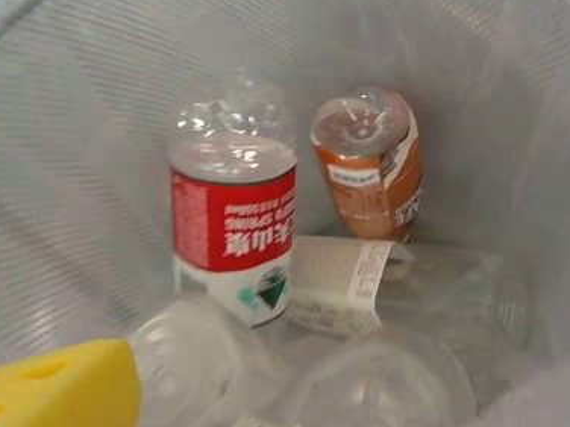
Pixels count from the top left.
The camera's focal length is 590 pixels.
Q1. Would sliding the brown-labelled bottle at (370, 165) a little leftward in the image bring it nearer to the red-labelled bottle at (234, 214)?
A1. yes

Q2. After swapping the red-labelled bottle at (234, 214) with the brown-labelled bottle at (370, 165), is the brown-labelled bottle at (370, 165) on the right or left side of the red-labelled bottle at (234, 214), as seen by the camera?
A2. left

